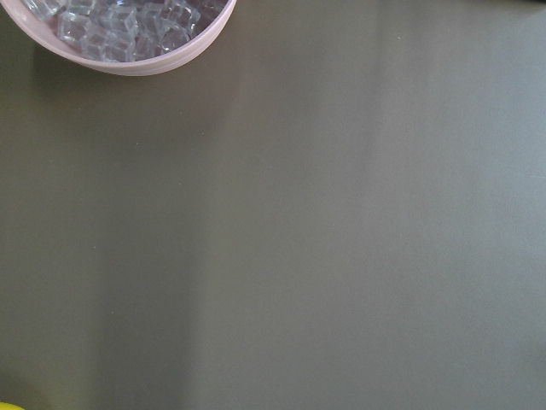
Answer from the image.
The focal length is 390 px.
Input: Please tell me the depth of point column 75, row 20 as seen from the camera. No need to be exact. Tell me briefly.
Output: The depth is 34 centimetres.
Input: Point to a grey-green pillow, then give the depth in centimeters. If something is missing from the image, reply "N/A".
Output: N/A
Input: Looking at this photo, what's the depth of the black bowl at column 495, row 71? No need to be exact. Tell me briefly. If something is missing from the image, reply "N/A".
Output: N/A
